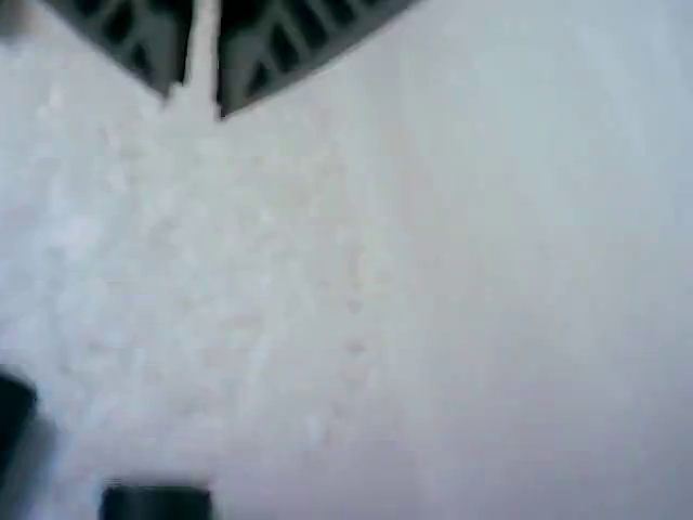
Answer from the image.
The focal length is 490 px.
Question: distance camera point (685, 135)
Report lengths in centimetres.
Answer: 19.3

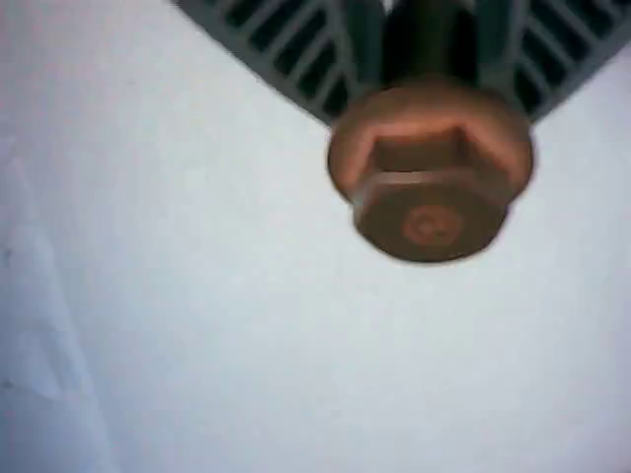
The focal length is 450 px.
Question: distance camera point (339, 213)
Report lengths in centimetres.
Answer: 26.3

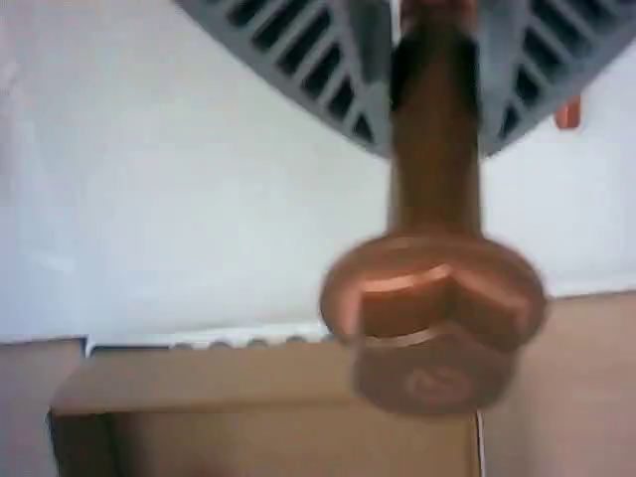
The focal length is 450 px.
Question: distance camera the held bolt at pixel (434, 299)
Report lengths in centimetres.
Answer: 6.6

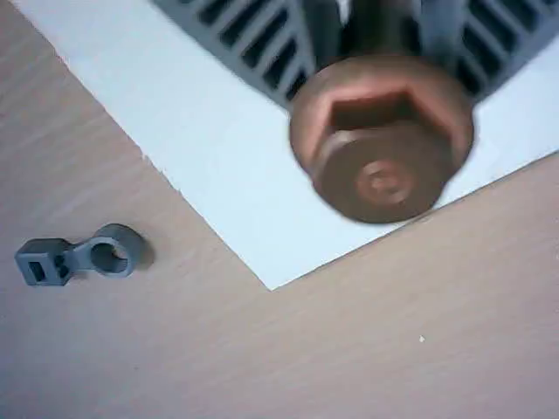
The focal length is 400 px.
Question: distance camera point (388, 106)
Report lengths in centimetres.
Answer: 6.1

